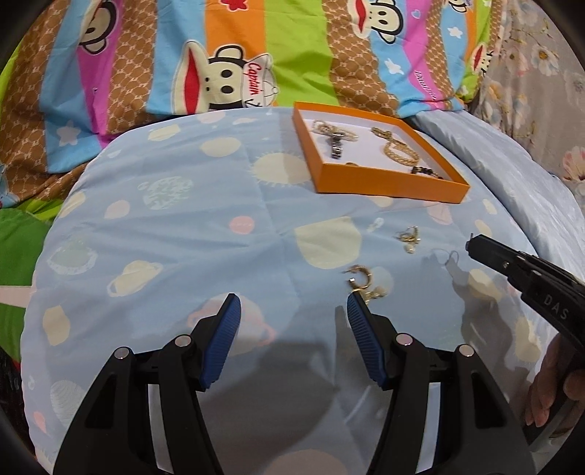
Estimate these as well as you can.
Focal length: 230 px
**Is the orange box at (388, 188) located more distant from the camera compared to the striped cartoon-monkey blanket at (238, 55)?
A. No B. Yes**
A

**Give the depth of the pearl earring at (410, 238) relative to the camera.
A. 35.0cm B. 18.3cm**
B

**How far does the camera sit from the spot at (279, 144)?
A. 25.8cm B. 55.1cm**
A

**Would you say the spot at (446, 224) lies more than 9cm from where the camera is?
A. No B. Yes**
B

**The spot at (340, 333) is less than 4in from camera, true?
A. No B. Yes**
A

